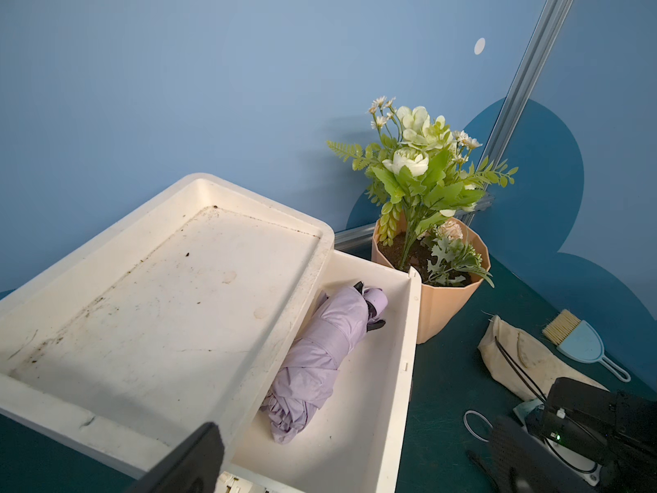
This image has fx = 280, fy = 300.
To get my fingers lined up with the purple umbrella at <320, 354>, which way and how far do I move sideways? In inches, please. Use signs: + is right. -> -1.3
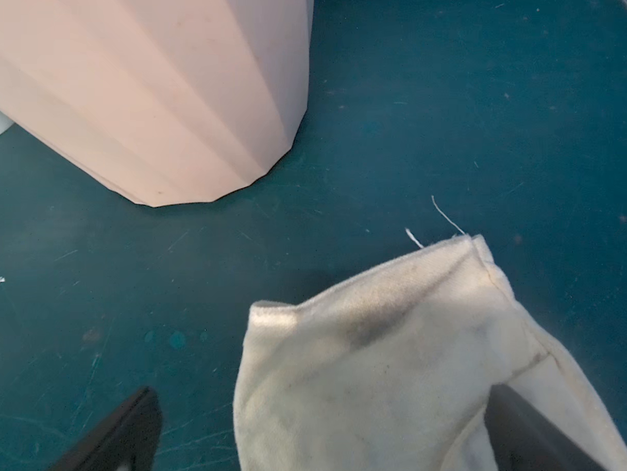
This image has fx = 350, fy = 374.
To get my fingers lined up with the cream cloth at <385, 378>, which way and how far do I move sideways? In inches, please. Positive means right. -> 1.0
